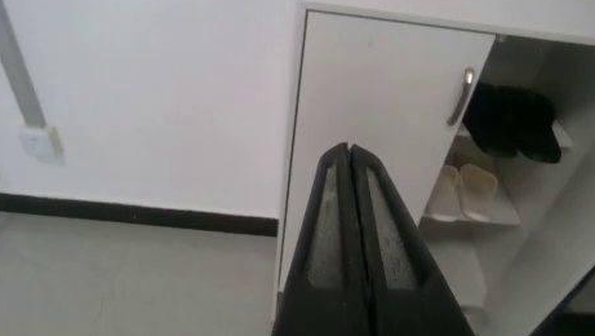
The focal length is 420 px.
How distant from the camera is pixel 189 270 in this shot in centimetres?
122.9

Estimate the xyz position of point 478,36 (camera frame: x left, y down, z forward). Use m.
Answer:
(-0.257, -0.187, 0.594)

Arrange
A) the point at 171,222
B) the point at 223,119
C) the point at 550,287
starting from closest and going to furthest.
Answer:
the point at 550,287 < the point at 223,119 < the point at 171,222

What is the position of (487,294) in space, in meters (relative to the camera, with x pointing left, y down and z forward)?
(-0.492, 0.327, 1.068)

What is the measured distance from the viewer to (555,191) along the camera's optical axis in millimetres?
840

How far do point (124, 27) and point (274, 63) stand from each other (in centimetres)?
33.1

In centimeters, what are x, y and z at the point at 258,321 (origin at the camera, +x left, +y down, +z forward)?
(10.5, 41.5, 114.2)

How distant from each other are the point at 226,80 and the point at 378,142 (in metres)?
0.454

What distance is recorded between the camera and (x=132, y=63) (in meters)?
0.989

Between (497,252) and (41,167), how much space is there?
1.253 metres

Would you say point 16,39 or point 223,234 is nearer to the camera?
point 16,39

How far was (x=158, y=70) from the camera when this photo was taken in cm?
99.8

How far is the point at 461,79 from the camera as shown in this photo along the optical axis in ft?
2.087

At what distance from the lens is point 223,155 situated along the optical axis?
1.149m

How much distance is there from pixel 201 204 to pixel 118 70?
449 millimetres

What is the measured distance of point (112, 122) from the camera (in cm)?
109.5

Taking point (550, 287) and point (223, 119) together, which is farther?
point (223, 119)

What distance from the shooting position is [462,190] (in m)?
1.006

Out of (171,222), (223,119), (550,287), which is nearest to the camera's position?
(550,287)

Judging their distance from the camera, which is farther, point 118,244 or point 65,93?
point 118,244

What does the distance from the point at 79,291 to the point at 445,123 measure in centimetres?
104.4

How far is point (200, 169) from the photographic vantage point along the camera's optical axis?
118.2 centimetres

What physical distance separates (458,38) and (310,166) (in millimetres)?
309
